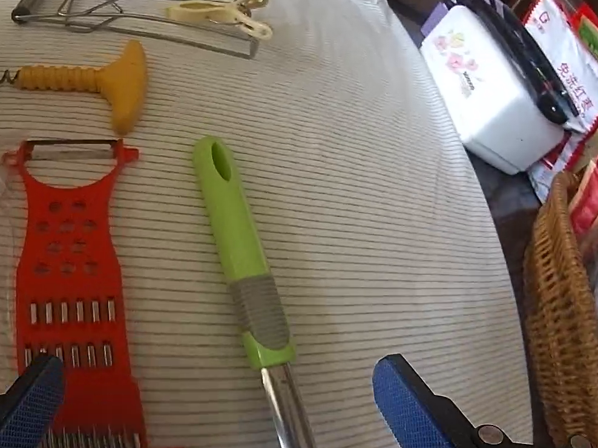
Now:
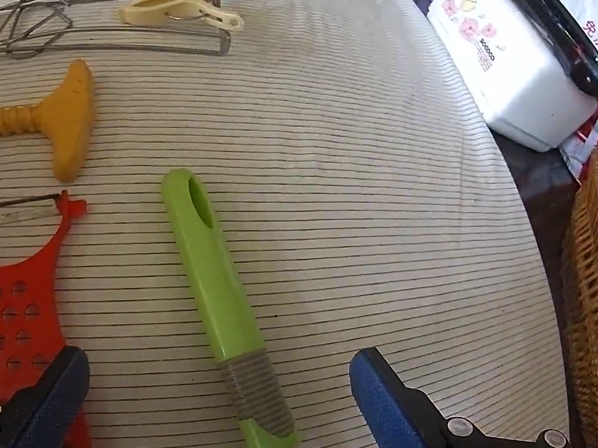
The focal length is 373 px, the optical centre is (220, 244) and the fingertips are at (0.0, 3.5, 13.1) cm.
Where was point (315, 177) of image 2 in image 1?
[318, 161]
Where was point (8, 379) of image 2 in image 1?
[60, 279]
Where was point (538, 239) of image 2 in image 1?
[503, 244]
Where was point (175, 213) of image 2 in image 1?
[202, 167]
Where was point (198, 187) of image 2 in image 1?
[222, 150]
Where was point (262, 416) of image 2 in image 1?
[264, 332]
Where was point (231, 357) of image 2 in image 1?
[241, 279]
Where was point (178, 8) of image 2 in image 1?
[217, 14]
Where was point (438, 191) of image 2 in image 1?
[417, 189]
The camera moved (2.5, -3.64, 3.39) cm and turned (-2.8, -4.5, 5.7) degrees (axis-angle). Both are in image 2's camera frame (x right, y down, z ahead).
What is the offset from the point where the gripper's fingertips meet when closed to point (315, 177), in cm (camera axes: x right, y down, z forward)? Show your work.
In image 1: (318, 161)
Lens distortion: small
With the camera's turn undone = (318, 161) rotated by (2.8, 4.5, -5.7) degrees = (341, 128)
Shift in y = 128 - 177 = -49 px
Pixels from centre = 128 - 244 = -116 px
Depth = (focal length * move down - pixels from centre * move ahead) / shift = (373 * (-3.64) - (-116) * 3.39) / (-49) = (-1357.72 - (-393.24)) / (-49) = -964.48 / (-49) = 19.7 cm
Right of the camera: about 5.2 cm
Down from the camera: about -3.7 cm
From the fingertips = (right, down, depth) - fingertips = (5.2, -3.7, 19.7) - (0.0, 3.5, 13.1) = (5.2, -7.2, 6.6) cm
Is that point where the fingertips would close? no
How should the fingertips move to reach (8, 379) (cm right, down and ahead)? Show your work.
In image 1: (60, 279)
Lens distortion: too large to triangulate
Depth by eye: about 11.7 cm
Right of the camera: about -7.9 cm
Down from the camera: about 5.1 cm
From the fingertips = (right, down, depth) - fingertips = (-7.9, 5.1, 11.7) - (0.0, 3.5, 13.1) = (-7.9, 1.6, -1.4) cm
Is that point where the fingertips would close? no
